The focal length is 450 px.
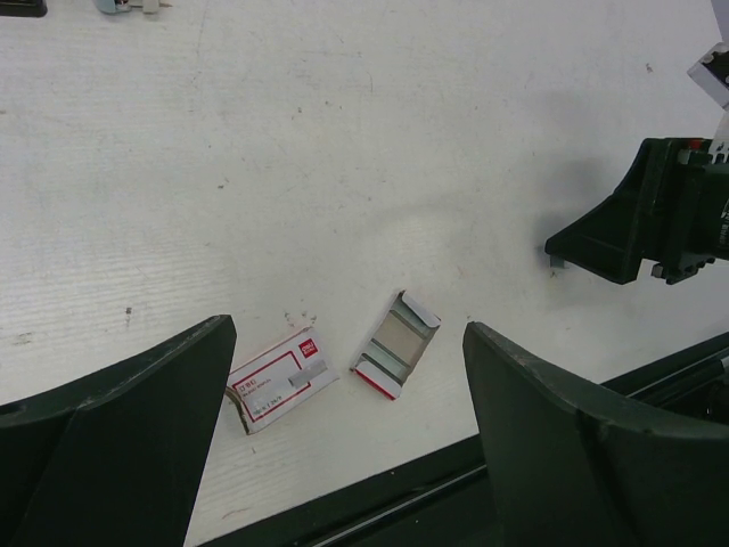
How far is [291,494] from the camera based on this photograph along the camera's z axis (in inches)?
11.13

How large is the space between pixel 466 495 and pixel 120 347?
0.860 feet

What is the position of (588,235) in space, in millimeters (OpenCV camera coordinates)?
(176, -34, 346)

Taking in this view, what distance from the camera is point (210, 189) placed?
293 mm

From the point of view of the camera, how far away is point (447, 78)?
0.391 metres

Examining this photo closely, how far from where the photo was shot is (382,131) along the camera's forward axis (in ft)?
1.164

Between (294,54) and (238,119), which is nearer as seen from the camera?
(238,119)

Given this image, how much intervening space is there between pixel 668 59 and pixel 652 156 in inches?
14.37

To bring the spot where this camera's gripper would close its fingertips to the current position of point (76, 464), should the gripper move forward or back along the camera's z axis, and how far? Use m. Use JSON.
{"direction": "back", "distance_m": 0.080}

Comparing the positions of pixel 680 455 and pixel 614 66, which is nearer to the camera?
pixel 680 455

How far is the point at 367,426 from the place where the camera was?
310mm

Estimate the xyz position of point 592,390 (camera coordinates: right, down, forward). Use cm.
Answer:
(4.6, 2.2, 8.8)

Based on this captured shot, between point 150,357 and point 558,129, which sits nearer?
point 150,357

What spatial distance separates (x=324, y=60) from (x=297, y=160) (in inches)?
3.45

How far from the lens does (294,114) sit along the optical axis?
1.071 ft

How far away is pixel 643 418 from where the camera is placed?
6.9 cm

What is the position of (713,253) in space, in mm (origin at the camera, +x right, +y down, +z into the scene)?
(234, -17, 295)

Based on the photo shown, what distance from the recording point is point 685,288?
1.566 ft

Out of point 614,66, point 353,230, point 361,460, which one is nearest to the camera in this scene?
point 361,460

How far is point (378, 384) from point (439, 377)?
0.057 metres

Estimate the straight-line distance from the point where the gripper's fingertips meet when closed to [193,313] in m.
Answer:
0.162

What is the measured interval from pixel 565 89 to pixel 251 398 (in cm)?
42.3

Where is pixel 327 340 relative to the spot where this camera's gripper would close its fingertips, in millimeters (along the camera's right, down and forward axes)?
(-19, 25, 159)

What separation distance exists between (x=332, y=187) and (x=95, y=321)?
0.579 feet

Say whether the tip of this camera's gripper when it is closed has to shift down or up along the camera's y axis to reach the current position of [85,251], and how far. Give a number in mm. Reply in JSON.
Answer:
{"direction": "up", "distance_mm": 33}

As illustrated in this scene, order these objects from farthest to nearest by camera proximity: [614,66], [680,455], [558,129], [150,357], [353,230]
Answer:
1. [614,66]
2. [558,129]
3. [353,230]
4. [150,357]
5. [680,455]

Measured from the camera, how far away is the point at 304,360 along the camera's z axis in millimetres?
288
